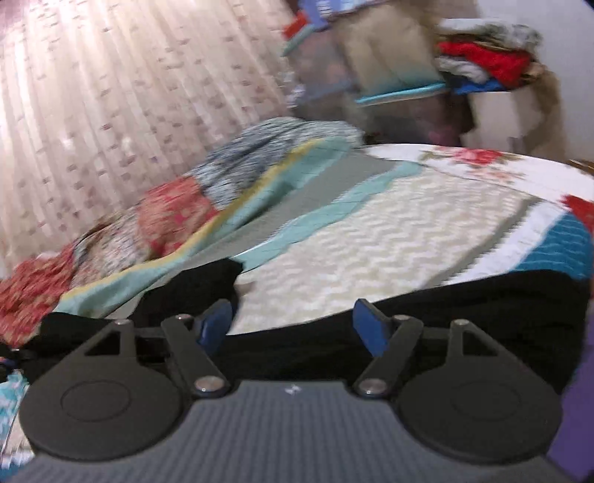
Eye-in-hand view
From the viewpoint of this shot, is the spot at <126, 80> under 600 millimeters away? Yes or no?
No.

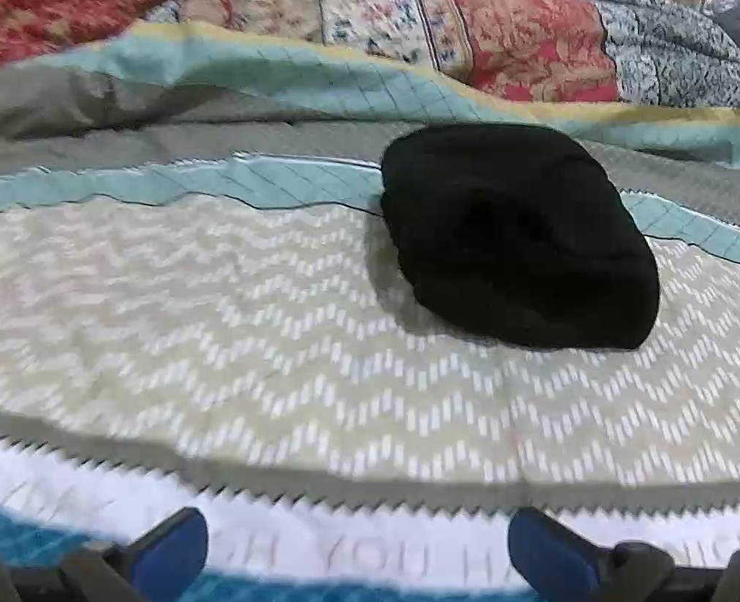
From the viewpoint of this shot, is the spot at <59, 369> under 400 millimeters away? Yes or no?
Yes.

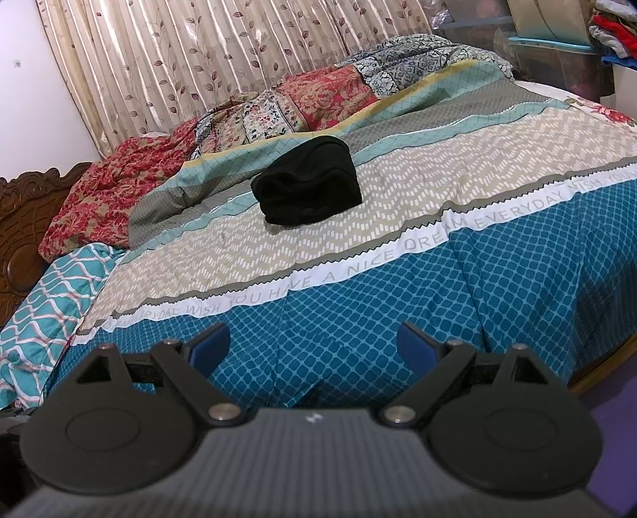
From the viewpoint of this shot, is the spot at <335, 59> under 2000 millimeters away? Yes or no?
Yes.

